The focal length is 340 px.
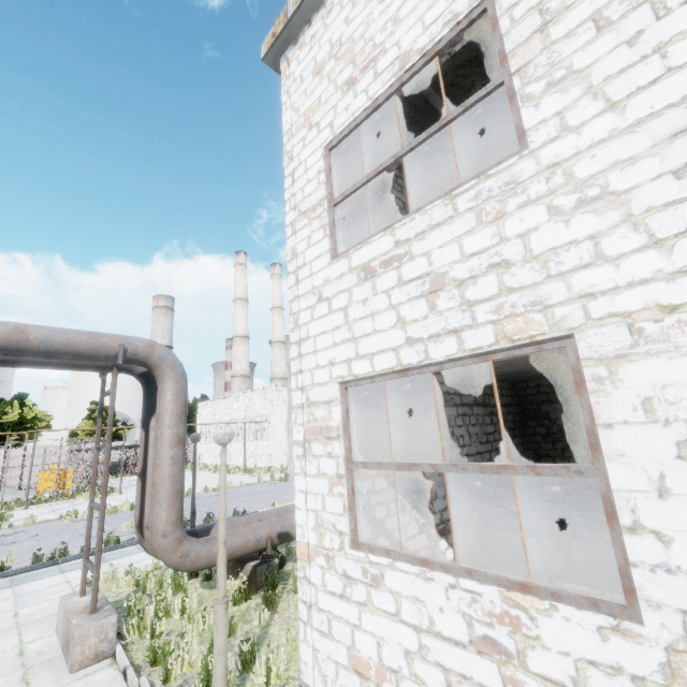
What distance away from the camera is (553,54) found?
10.8ft

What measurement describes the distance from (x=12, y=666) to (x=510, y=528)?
1038cm

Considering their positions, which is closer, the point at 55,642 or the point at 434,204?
the point at 434,204

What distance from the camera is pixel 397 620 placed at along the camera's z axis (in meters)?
3.74

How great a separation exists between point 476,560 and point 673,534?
5905 millimetres

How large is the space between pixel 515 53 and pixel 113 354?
24.7 ft

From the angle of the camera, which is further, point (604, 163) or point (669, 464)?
point (604, 163)

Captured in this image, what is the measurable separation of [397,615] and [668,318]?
3.82 metres

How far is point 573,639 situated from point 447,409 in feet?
19.0

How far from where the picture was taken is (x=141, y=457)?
7438mm

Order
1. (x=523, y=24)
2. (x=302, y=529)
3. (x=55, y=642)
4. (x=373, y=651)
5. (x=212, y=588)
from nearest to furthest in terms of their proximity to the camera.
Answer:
(x=523, y=24) → (x=373, y=651) → (x=302, y=529) → (x=55, y=642) → (x=212, y=588)

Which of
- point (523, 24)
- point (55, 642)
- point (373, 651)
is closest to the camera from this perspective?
point (523, 24)

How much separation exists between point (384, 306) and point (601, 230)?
2290mm

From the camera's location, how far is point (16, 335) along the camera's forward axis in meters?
5.57

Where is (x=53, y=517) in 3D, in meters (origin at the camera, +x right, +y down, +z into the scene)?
(-14.13, 8.49, 16.72)

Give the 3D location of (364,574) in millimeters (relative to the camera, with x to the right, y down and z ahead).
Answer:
(251, 2778, 4125)

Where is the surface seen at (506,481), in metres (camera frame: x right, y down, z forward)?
(4.60, 3.91, 9.73)

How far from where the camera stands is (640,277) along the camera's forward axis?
2619 mm

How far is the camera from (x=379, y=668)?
3826 millimetres

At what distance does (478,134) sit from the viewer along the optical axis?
384 inches

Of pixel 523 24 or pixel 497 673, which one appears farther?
pixel 523 24

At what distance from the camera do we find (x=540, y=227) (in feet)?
10.4

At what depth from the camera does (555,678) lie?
2.69 meters
